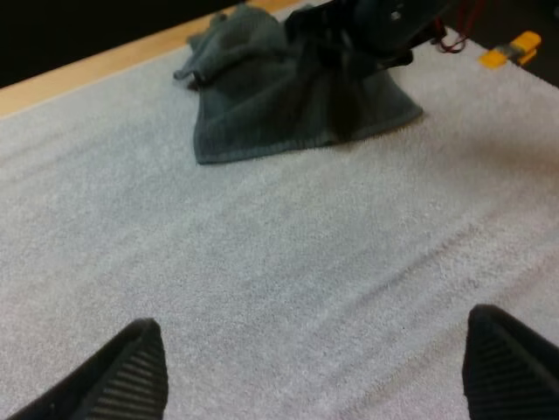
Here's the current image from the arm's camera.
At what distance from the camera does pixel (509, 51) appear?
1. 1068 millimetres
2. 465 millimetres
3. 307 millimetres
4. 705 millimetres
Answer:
4
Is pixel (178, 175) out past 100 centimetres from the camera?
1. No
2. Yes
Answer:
1
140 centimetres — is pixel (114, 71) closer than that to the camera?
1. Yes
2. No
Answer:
1
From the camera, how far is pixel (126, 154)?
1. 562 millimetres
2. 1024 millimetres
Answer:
1
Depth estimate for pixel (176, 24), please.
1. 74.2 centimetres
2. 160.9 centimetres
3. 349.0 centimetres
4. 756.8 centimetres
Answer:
1
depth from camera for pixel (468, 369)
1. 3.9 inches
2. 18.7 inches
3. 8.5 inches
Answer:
1
